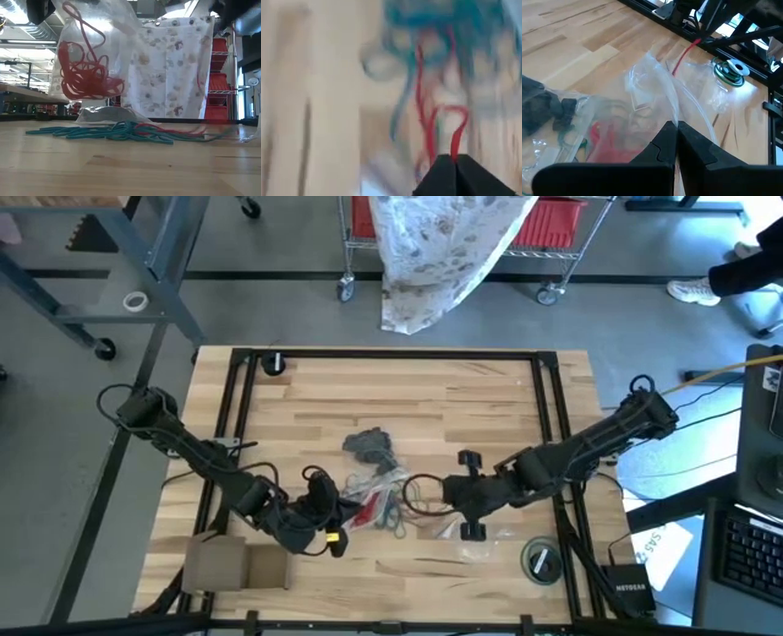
What's the length of the vector from pixel column 517, row 73 to pixel column 384, row 148 (mm)?
Answer:
141 mm
Work out how far pixel column 276, row 188 is from pixel column 310, row 105. I need it in mm.
Answer:
77 mm
Along the viewing direction, how far away is pixel column 384, row 148 (mm)?
Answer:
267 mm
From where this photo was taken, how far away is pixel column 510, row 87 (mm)?
Answer:
270 mm
what is distance of pixel column 517, row 73 to the camera
I need it in mm.
Answer:
273 mm
How far into the scene is pixel column 310, row 105, counting from the camera (mm)?
Answer:
284 mm
